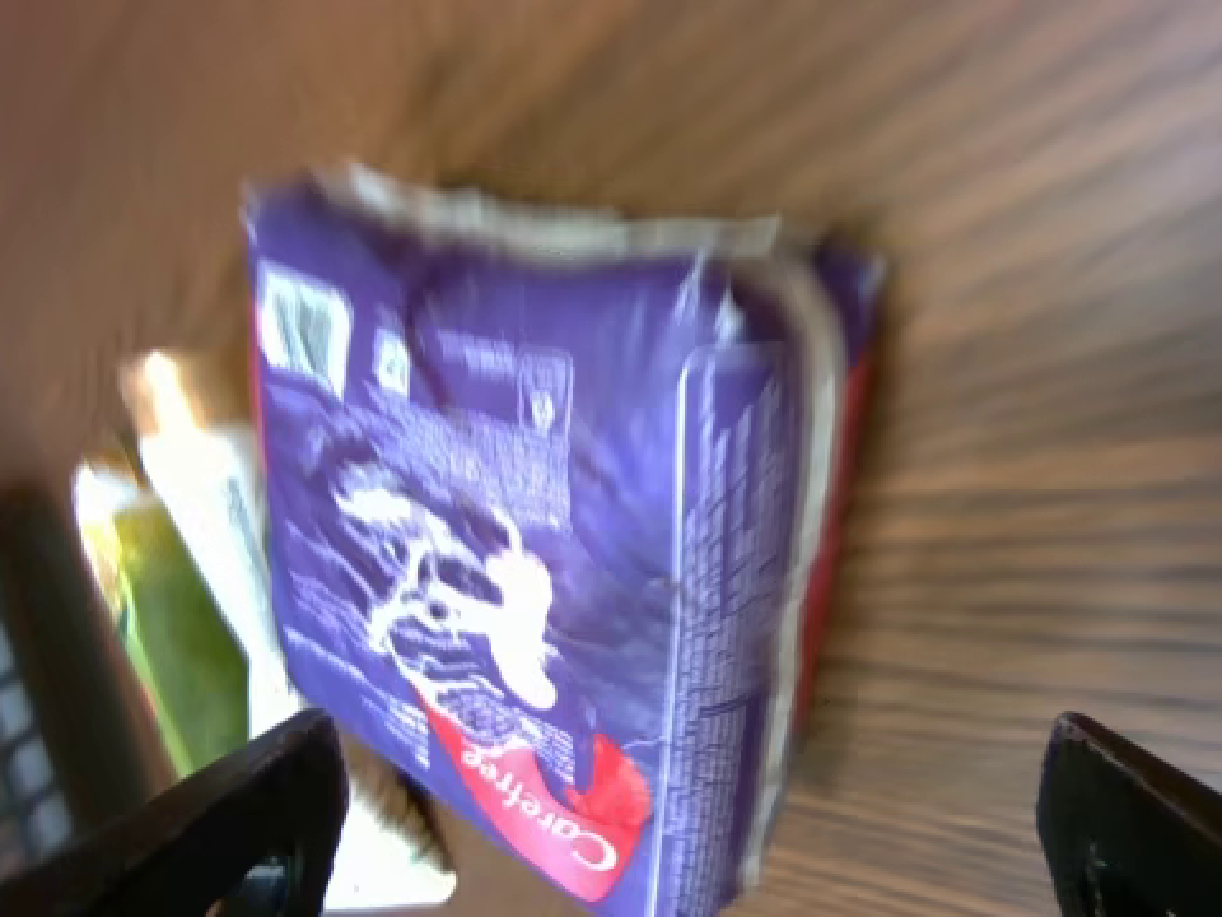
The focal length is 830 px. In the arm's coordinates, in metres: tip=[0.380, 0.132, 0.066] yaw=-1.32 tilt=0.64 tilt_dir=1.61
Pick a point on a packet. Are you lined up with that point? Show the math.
Packet: at (561, 380)
Where the gripper would land if it went straight down: (927, 546)
Offset right in the picture ≈ -0.039 m
Offset up in the picture ≈ 0.036 m
Picture right, in the arm's axes = (cos(yaw), sin(yaw)) = (cos(-1.32), sin(-1.32)) = (0.248, -0.969)
Picture up, in the arm's axes = (-sin(yaw), cos(yaw)) = (0.969, 0.248)
Move = offset right × picture right + offset up × picture up = -0.039 × (0.248, -0.969) + 0.036 × (0.969, 0.248) = (0.025, 0.047) m
Goal = tip + move = (0.380, 0.132) + (0.025, 0.047) = (0.405, 0.179) m
Length of the move = √(0.025² + 0.047²) = 0.053 m
Lined up (within 0.02 m)? 0.053 ≥ 0.02, so no
